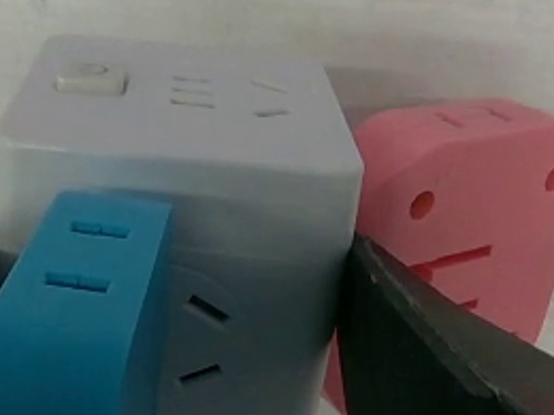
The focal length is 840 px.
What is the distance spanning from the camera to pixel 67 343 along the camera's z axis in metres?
0.09

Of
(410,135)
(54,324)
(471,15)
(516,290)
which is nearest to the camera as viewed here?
(54,324)

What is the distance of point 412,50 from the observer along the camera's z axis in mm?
209

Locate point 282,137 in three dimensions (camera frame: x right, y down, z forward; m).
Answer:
(0.001, -0.011, 0.137)

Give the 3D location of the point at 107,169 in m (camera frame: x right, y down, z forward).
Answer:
(-0.025, -0.006, 0.123)

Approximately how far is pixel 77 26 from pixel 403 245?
4.39 inches

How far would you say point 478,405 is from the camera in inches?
3.23

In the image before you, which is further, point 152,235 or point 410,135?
point 410,135

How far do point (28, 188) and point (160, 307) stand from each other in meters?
0.03

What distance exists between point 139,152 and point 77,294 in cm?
3.3

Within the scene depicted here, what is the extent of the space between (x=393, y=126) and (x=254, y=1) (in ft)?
0.23

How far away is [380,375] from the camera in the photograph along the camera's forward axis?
11.9 cm

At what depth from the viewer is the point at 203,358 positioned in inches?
5.36

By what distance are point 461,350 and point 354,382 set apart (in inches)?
1.62

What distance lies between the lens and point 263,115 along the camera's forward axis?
14.3 cm

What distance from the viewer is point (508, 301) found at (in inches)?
7.14

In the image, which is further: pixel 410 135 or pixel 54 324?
pixel 410 135

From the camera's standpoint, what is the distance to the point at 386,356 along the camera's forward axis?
116 millimetres

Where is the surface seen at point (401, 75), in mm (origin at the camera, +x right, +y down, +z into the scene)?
(30, -33, 211)

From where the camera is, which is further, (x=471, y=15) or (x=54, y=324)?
(x=471, y=15)

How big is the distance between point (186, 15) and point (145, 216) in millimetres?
107

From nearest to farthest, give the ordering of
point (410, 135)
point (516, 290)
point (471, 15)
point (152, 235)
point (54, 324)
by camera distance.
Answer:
point (54, 324)
point (152, 235)
point (410, 135)
point (516, 290)
point (471, 15)

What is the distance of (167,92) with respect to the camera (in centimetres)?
14.8
